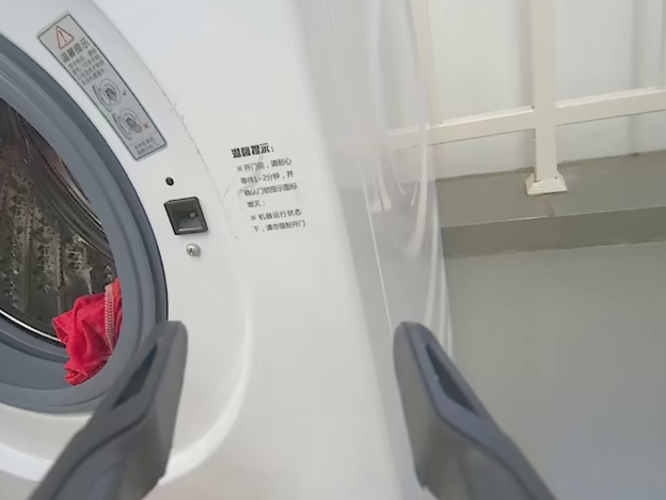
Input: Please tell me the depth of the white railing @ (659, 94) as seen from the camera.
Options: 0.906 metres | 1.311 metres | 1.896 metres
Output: 0.906 metres
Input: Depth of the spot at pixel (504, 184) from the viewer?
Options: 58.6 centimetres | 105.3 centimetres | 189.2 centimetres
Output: 105.3 centimetres
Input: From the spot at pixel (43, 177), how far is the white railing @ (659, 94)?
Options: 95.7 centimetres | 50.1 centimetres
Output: 95.7 centimetres
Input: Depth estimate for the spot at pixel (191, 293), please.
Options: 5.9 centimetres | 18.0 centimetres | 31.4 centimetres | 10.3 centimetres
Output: 31.4 centimetres
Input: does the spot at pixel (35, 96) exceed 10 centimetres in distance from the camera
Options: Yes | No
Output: Yes
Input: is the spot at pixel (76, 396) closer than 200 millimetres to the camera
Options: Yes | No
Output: No
